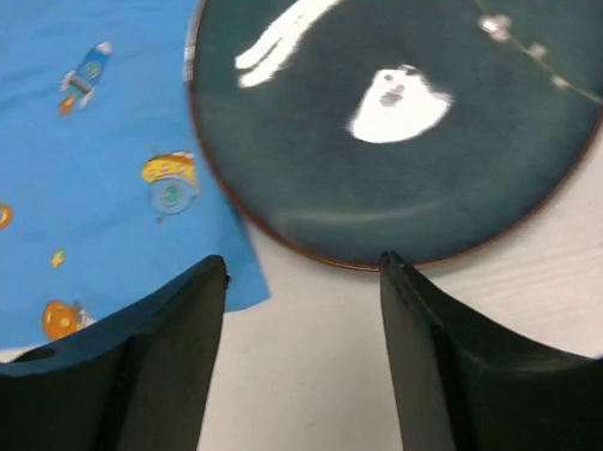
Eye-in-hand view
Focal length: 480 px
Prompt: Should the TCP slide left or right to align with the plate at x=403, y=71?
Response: right

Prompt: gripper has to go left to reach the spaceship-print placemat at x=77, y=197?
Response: yes

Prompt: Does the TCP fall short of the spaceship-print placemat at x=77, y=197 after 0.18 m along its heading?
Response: no

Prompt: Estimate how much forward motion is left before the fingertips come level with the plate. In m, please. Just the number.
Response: 0.134

